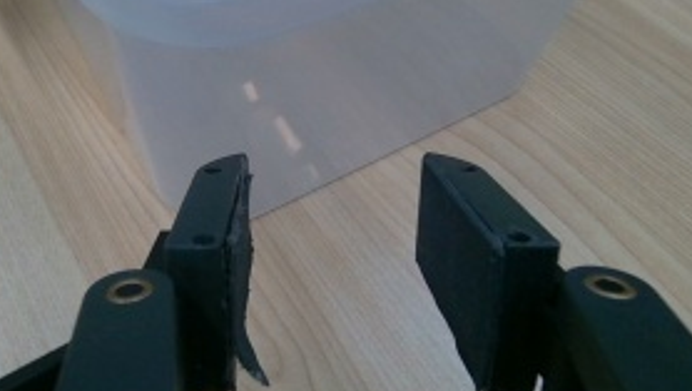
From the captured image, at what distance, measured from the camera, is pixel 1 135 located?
19.2 cm

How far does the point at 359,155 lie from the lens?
0.666 feet

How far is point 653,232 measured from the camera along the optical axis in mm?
215

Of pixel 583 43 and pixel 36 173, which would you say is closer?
pixel 36 173

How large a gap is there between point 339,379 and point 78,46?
0.571ft

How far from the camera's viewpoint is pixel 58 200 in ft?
0.60

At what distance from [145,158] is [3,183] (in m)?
0.06

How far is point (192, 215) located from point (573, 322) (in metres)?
0.05

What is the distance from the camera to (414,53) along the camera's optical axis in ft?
0.58

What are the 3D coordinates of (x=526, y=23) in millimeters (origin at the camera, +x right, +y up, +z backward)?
(65, 63, -200)

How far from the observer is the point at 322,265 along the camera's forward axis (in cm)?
18.6

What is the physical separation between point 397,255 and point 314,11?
0.312 ft

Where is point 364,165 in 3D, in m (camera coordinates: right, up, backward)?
(0.007, 0.012, -0.209)

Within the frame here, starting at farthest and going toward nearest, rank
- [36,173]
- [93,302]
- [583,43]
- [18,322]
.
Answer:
1. [583,43]
2. [36,173]
3. [18,322]
4. [93,302]

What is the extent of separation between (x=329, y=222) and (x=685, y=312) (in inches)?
4.91

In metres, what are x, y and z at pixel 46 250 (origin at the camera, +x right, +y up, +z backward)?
(-0.100, -0.018, -0.172)

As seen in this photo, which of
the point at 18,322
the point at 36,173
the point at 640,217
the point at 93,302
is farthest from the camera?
the point at 640,217

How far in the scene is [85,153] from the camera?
194 mm

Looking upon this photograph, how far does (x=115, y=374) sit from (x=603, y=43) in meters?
0.28

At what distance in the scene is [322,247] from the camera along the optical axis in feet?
0.62

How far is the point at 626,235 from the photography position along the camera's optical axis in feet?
0.70

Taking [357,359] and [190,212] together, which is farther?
[357,359]

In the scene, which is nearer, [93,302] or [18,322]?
[93,302]
